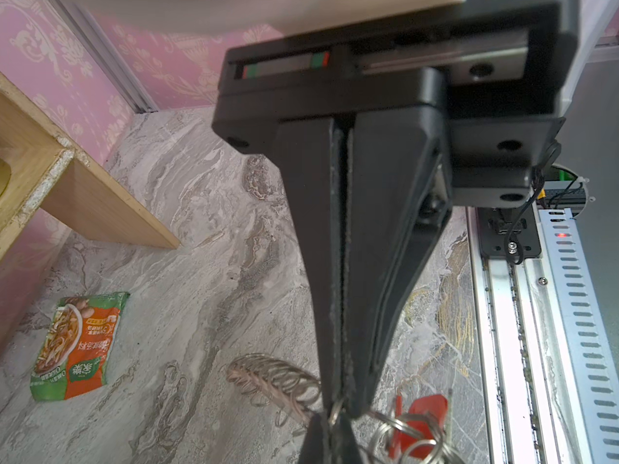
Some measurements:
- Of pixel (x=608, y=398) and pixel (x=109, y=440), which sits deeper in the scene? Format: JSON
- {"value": "pixel (x=109, y=440)"}
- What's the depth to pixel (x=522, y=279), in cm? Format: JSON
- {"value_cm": 39.0}
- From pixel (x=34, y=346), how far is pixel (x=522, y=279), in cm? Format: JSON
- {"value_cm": 71.4}
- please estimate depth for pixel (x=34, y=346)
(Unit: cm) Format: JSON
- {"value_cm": 53.6}
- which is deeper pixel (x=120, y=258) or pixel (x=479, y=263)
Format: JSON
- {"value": "pixel (x=120, y=258)"}
